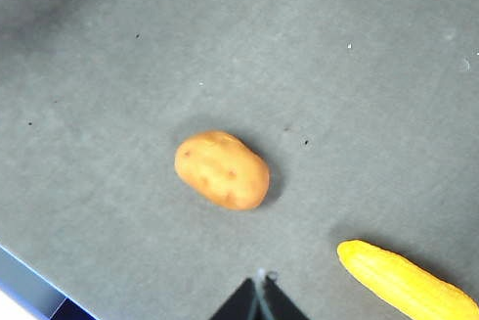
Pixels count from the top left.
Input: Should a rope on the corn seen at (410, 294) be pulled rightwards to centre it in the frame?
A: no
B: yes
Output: A
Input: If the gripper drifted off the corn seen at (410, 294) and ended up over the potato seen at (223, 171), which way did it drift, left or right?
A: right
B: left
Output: B
